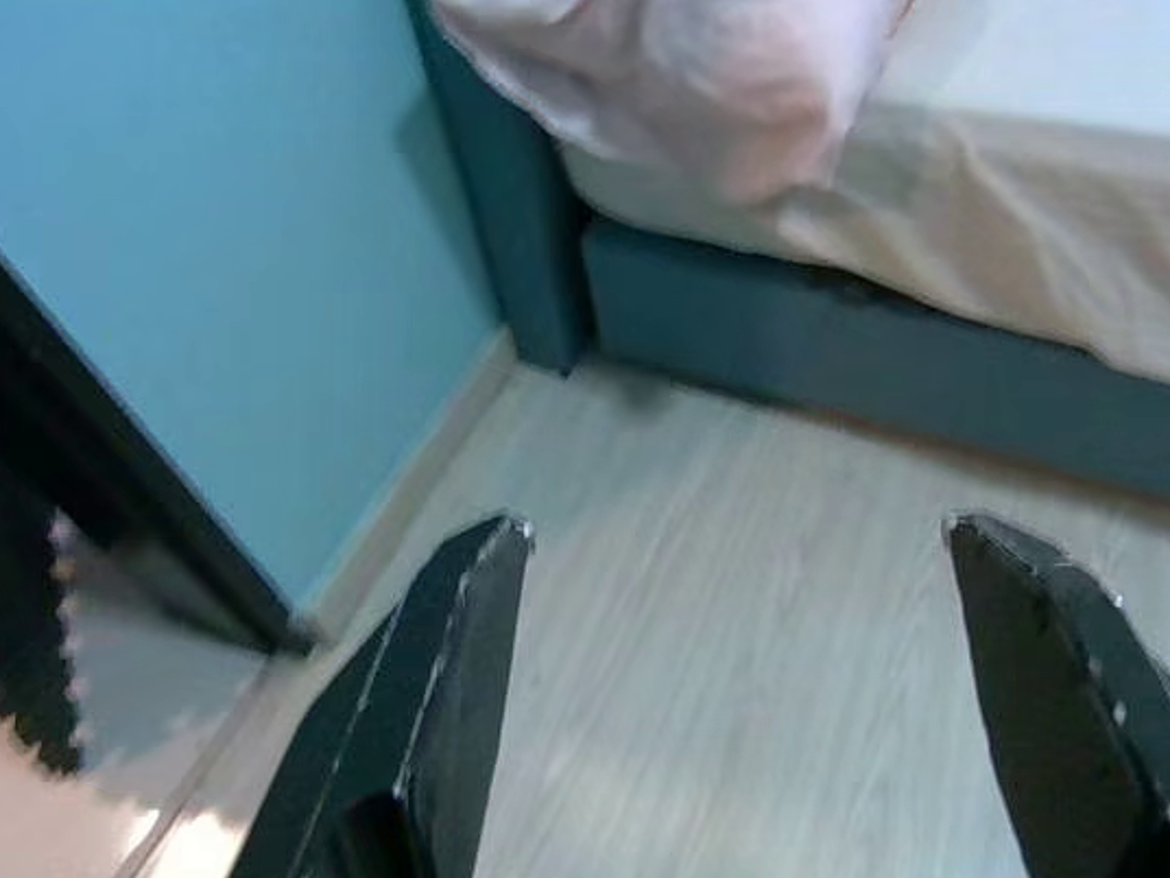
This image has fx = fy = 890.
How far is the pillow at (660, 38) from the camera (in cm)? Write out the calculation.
Actual span ≈ 34.9 cm
Edges: (450, 38), (889, 38)
Span in the image = 889 − 450 = 439 px
Distance from the camera = focal length × actual span ÷ span in the image = 890 × 34.9 ÷ 439 = 70.8 cm
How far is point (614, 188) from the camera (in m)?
0.89
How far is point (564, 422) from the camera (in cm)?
109.2
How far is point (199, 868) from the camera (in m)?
0.83
